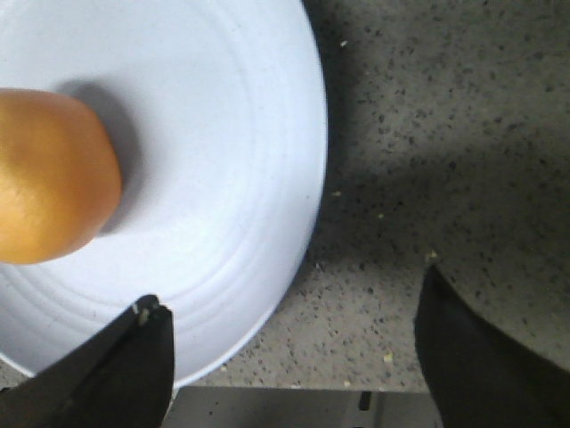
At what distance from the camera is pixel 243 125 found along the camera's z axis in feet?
0.64

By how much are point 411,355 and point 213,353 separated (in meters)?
0.08

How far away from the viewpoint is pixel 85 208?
0.587 feet

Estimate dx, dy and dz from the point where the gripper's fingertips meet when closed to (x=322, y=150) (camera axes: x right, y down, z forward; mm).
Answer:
(12, -51, 40)

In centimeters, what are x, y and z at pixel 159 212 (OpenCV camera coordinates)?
(-5.9, 0.4, 21.3)

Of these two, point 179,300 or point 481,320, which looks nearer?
point 481,320

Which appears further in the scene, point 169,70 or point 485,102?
point 169,70

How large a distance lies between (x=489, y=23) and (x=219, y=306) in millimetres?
159

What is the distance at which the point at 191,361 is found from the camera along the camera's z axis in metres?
0.19

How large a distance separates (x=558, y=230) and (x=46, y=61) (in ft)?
0.79

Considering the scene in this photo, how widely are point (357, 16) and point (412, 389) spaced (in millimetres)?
158

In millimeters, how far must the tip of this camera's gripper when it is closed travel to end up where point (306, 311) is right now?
86

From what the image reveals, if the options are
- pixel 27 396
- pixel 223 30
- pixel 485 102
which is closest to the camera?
pixel 27 396

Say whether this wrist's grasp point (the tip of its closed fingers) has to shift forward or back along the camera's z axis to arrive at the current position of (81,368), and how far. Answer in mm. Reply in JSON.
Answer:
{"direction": "back", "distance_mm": 37}

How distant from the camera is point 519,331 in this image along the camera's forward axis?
0.17 m

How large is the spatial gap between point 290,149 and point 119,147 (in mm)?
92

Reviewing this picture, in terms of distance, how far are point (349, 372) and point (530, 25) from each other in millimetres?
157

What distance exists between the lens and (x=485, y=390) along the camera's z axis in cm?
8.0

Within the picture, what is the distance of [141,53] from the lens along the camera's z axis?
0.20 m

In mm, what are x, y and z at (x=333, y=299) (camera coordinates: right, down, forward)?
(23, 42, 195)

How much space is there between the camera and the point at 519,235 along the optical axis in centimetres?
17.0

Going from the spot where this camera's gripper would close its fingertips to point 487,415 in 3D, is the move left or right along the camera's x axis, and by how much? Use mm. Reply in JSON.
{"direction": "right", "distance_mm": 34}

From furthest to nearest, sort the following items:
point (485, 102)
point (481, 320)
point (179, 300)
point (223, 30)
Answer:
1. point (179, 300)
2. point (223, 30)
3. point (485, 102)
4. point (481, 320)

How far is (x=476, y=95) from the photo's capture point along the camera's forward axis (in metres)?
0.17

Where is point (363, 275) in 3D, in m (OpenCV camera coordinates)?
(0.035, 0.031, 0.190)

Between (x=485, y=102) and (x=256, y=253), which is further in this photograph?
(x=256, y=253)

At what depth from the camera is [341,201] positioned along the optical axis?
0.19 metres
